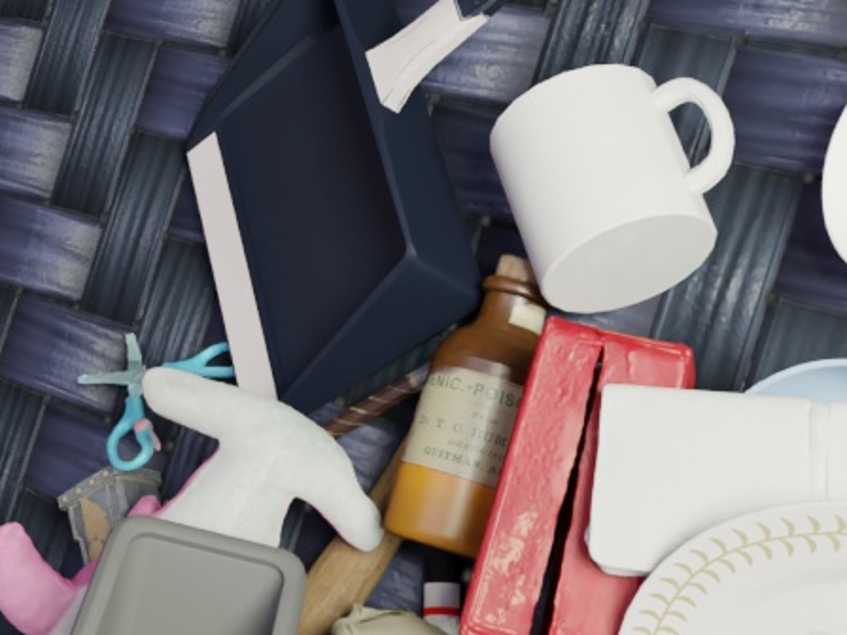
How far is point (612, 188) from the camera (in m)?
0.824
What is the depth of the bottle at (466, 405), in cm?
90.1
